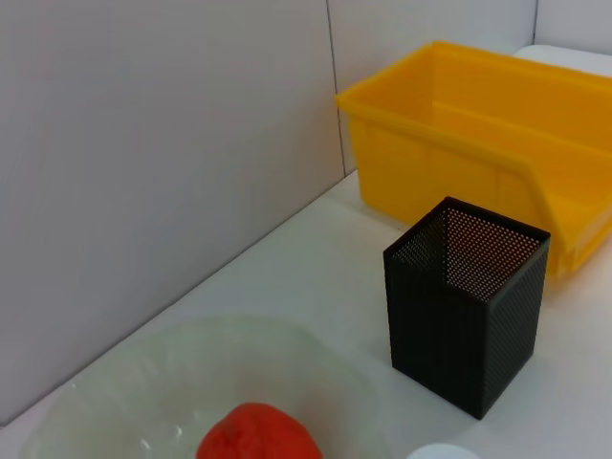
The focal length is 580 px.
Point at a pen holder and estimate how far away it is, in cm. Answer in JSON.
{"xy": [469, 306], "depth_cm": 32.5}
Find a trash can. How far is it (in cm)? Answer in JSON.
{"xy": [496, 172], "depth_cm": 41.9}
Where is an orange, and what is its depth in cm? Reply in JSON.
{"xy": [258, 436], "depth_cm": 32.2}
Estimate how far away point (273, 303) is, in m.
0.49
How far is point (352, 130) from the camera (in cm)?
51.8
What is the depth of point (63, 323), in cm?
43.2
